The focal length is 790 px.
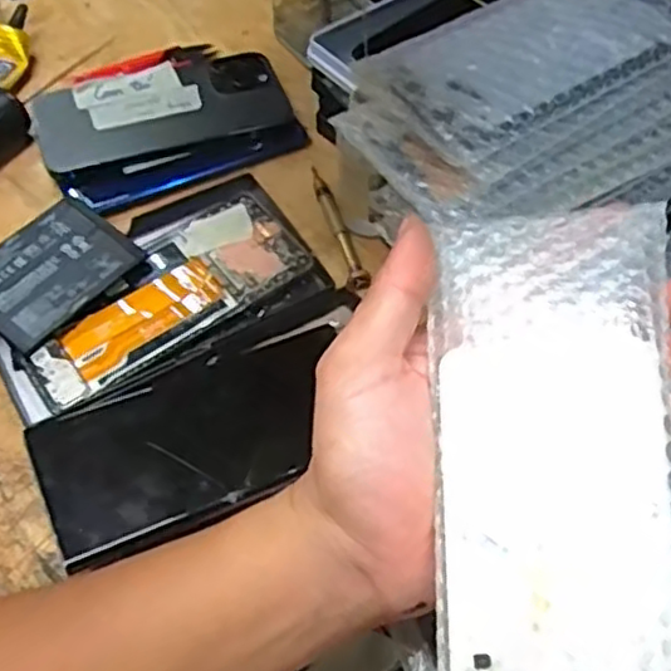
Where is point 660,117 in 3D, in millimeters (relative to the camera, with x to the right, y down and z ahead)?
(161, -108, 392)

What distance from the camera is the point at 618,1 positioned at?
401mm

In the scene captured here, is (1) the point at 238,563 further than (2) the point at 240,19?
No

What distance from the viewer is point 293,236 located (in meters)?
0.449

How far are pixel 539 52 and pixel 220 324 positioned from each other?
0.683ft

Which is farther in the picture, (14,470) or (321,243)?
(321,243)

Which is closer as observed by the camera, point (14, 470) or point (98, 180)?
point (14, 470)

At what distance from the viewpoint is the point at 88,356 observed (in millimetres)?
411

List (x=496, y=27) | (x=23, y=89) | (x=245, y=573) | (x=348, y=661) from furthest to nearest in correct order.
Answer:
(x=23, y=89) → (x=496, y=27) → (x=348, y=661) → (x=245, y=573)

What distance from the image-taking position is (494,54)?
0.376 meters

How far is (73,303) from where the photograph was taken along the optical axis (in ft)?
1.379

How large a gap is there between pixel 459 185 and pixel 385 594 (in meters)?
0.187

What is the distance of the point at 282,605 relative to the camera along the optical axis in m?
0.263

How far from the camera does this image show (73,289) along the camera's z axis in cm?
42.1

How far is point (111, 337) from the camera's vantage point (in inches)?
16.44

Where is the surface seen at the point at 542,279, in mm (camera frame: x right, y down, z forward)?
(71, -19, 270)

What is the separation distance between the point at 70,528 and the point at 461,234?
207 mm

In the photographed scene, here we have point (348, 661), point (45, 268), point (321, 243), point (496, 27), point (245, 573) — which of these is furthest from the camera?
point (321, 243)

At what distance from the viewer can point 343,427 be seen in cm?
25.3

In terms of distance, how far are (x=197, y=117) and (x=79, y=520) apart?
27.0 centimetres

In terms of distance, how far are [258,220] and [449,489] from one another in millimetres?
237

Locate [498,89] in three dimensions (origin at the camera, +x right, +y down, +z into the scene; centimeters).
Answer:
(7.5, -11.2, 36.3)
